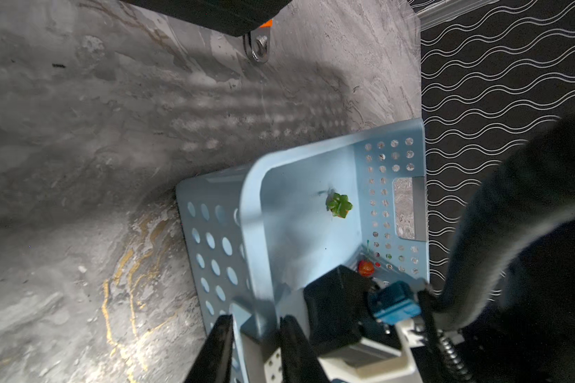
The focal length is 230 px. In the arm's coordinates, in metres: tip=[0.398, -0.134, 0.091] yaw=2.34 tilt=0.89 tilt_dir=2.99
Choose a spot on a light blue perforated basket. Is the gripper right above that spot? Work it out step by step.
Light blue perforated basket: at (306, 241)
Spot straight below the gripper: (256, 331)
Error right in the picture ~ 0.144 m
Error up in the picture ~ 0.014 m
Picture right, in the arm's axes = (cos(yaw), sin(yaw)) = (cos(2.34), sin(2.34)) = (-0.696, 0.718)
Picture up, in the arm's axes = (-sin(yaw), cos(yaw)) = (-0.718, -0.696)
Move = error right * picture right + error up * picture up = 0.144 * (-0.696, 0.718) + 0.014 * (-0.718, -0.696) = (-0.110, 0.094) m
New position = tip + move = (0.398, -0.134) + (-0.110, 0.094) = (0.288, -0.040) m
Length of the move = sqrt((-0.110)**2 + 0.094**2) = 0.145 m
Lined up (within 0.02 m)? 0.145 >= 0.02, so no
